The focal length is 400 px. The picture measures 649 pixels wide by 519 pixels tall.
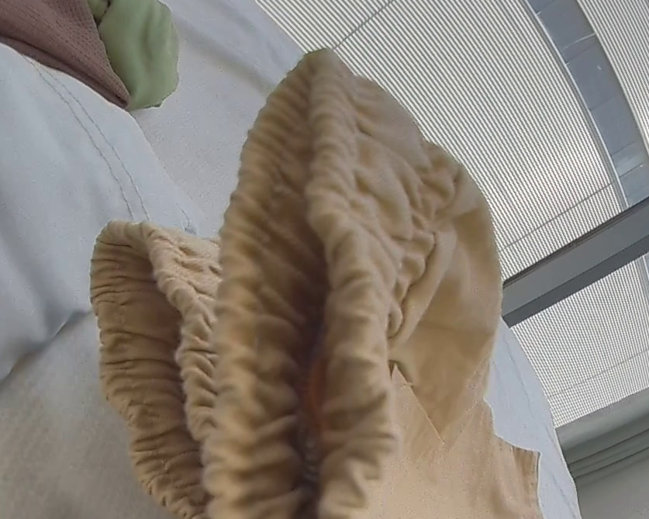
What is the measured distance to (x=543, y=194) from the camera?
49.20 inches

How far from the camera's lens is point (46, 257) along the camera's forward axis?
3.56 inches

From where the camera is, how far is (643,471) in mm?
1463

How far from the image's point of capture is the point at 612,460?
58.93 inches

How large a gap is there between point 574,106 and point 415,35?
0.511 meters

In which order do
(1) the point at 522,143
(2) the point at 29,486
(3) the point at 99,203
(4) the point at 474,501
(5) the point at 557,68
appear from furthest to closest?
(1) the point at 522,143 > (5) the point at 557,68 > (4) the point at 474,501 > (3) the point at 99,203 > (2) the point at 29,486

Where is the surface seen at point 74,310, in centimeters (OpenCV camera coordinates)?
(-7.0, 1.2, 10.0)

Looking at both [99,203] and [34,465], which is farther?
[99,203]

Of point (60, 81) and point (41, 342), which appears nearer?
point (41, 342)

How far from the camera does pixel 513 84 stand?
110.4 centimetres

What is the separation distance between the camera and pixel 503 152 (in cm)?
119.8

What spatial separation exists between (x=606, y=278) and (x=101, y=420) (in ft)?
5.239

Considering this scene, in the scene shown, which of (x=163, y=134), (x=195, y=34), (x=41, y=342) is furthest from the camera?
(x=195, y=34)

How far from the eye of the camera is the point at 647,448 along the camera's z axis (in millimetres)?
1426

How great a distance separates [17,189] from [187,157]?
13.9 cm

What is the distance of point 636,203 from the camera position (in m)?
1.248

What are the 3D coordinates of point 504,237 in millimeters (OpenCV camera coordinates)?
(595, -91, 1315)

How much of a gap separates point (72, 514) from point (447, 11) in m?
1.264

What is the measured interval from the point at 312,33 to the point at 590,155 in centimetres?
89.7

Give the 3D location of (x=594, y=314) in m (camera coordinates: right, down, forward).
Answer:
(1.005, 0.157, 1.357)

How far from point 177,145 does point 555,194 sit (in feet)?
4.363

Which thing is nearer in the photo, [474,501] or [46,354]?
[46,354]

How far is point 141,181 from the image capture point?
0.427 ft
